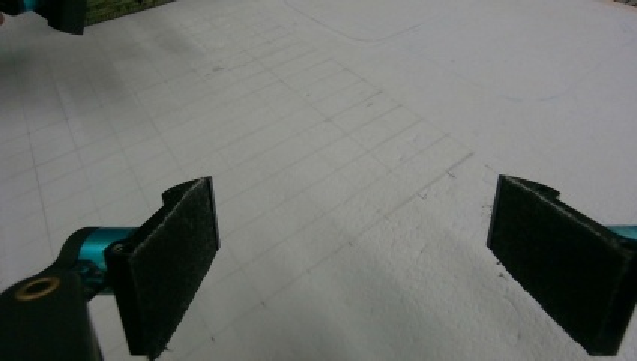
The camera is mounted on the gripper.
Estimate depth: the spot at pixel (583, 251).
6.6 centimeters
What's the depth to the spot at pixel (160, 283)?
7.0 centimeters
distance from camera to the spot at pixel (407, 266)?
14.6 centimeters
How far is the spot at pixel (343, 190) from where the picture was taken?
17.6 centimeters
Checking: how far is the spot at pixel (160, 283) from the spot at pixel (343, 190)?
11.7 centimeters
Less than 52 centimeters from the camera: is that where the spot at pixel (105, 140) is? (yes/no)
yes
